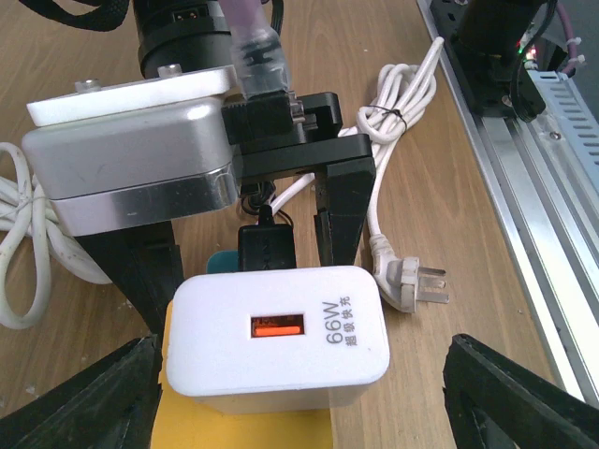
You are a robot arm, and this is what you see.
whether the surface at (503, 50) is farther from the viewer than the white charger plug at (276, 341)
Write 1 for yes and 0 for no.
1

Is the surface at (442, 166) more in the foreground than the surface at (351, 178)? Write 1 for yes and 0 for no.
0

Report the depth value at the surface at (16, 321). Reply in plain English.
In camera coordinates, the surface at (16, 321) has a depth of 184 mm.

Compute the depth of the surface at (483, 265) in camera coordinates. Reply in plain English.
From the lens, the surface at (483, 265) is about 258 mm away.

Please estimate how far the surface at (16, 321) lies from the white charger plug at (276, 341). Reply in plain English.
The white charger plug at (276, 341) lies at a distance from the surface at (16, 321) of about 173 mm.

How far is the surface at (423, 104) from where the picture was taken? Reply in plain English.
The depth of the surface at (423, 104) is 325 mm.

